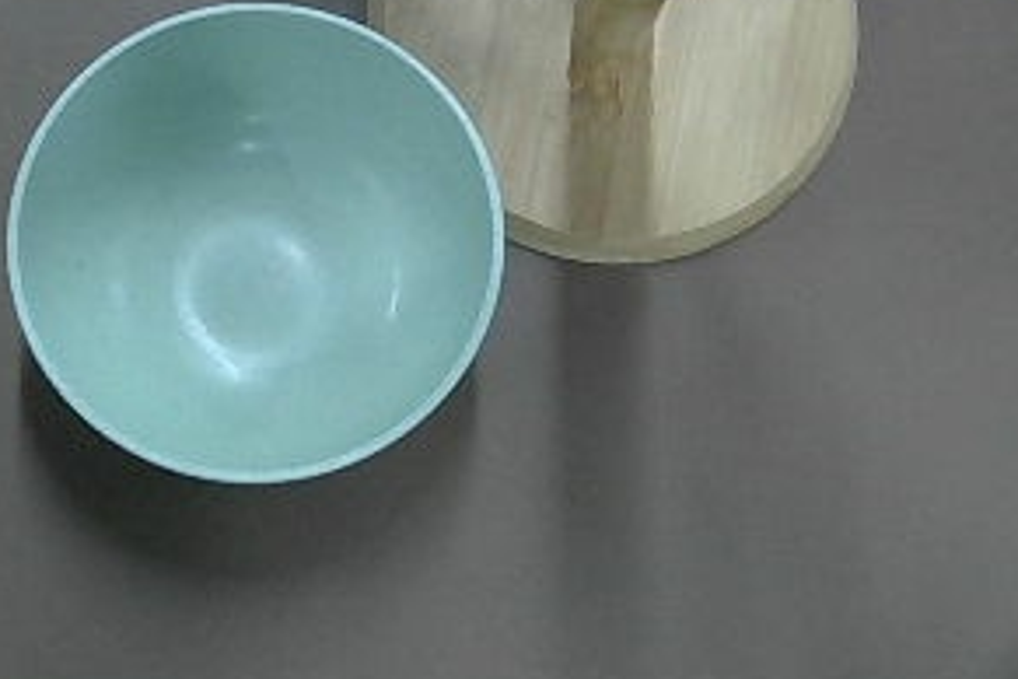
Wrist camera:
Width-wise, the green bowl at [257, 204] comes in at 13.3 cm.
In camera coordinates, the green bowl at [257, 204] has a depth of 47.9 cm.
